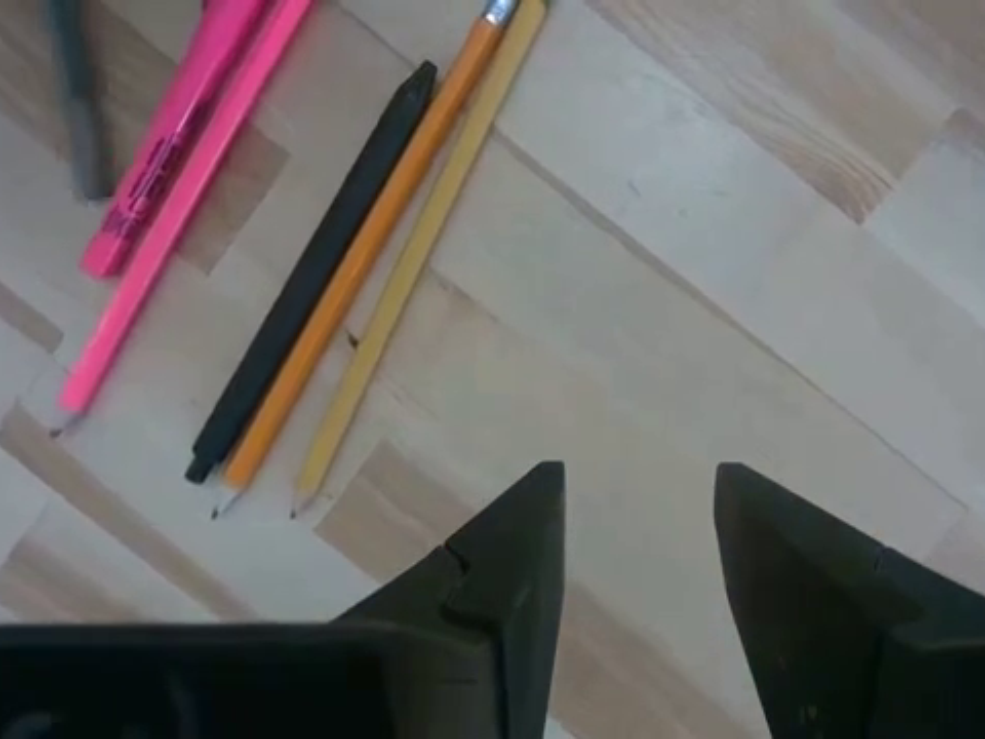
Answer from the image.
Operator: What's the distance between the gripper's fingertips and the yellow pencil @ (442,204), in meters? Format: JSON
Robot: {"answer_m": 0.124}
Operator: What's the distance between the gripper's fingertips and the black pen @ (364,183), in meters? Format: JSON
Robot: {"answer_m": 0.136}
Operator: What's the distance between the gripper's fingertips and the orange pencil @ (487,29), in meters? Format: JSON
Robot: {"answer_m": 0.149}
